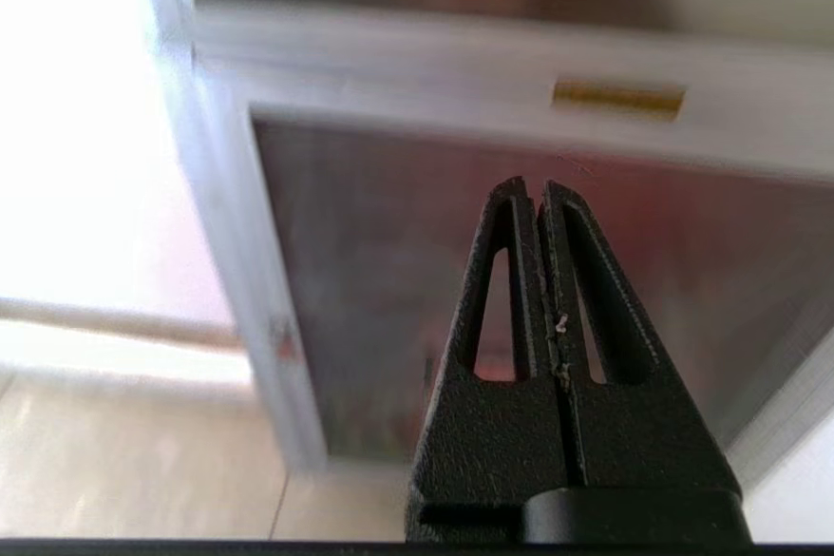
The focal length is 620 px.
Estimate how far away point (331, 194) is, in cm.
52.7
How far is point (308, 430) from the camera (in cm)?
86.2
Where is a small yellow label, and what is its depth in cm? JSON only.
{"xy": [654, 103], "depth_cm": 42.7}
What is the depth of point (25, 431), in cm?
113.4
